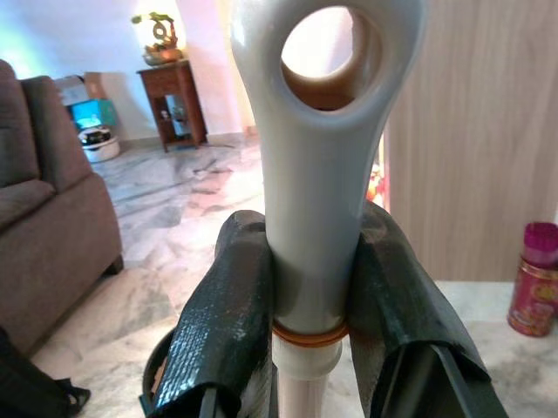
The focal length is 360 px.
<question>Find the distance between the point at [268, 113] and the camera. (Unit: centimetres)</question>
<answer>Close to 6.1 centimetres.</answer>
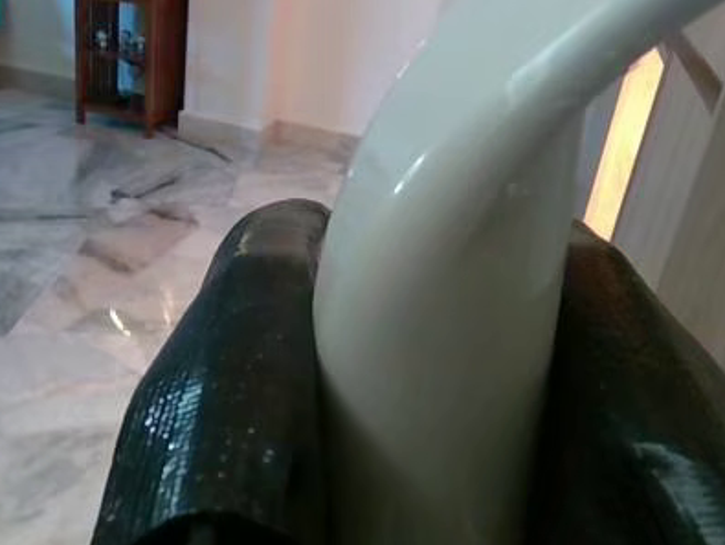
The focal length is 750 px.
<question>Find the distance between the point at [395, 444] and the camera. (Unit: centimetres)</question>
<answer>Close to 6.2 centimetres.</answer>
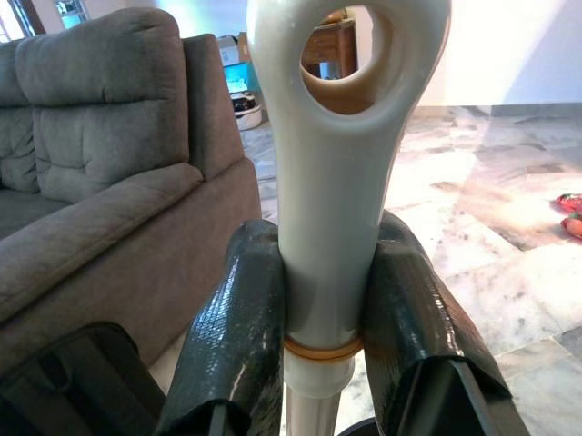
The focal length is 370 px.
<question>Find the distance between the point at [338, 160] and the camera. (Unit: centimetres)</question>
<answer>Close to 6.1 centimetres.</answer>
